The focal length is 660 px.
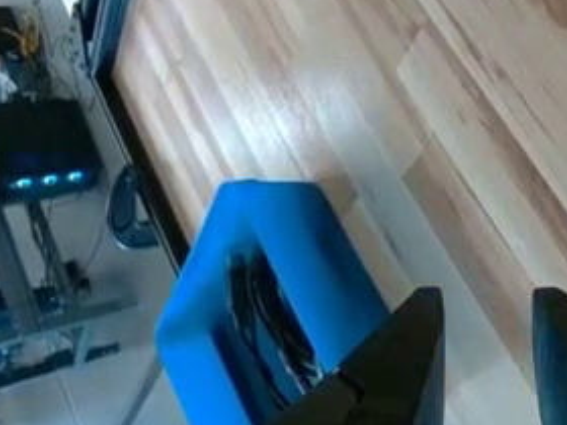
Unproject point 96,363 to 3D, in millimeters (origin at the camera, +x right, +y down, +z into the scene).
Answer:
(-1137, 952, 4484)

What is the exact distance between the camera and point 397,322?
0.287 feet

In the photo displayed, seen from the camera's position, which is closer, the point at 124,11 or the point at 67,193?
the point at 124,11

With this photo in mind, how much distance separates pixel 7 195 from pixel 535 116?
375.8cm

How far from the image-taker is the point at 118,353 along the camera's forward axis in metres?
4.107

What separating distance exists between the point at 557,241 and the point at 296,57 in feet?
0.823

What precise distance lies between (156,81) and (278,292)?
29.4 cm

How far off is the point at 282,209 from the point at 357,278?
0.229ft

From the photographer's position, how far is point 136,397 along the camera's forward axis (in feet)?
12.991

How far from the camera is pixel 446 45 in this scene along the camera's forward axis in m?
0.354

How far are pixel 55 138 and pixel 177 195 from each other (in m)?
3.285

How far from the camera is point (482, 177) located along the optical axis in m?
0.348

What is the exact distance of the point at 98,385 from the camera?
4.524m

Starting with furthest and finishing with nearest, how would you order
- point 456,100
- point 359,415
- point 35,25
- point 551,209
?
point 35,25
point 456,100
point 551,209
point 359,415

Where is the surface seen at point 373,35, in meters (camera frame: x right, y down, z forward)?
(0.057, -0.110, 0.407)

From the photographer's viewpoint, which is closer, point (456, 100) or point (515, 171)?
point (515, 171)

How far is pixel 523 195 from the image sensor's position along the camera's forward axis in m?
0.326

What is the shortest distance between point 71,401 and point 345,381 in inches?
199.89

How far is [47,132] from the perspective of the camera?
12.519 ft

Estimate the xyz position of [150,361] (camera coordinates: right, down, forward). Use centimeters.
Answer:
(-66.5, 78.1, 367.1)

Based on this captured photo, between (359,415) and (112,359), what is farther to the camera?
(112,359)

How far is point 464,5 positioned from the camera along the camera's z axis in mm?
337

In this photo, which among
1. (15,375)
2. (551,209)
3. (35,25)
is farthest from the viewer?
(35,25)
